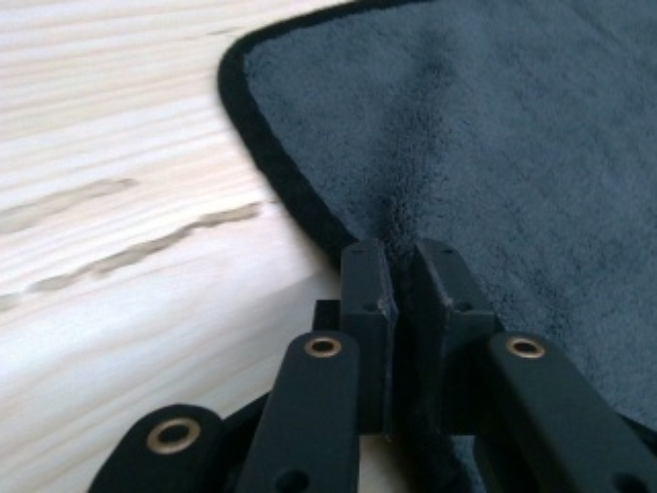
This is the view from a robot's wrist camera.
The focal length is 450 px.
The point at column 549, row 130 is at a depth of 0.165 m.
In camera coordinates, the point at column 208, row 243 has a depth of 0.129 m.
The actual distance between the point at column 128, row 266 and the point at column 40, row 136 is close to 0.054 m.
From the lens, the point at column 128, row 266 is about 0.122 m away.
The distance from the camera to the point at column 64, row 173 is 0.135 m.
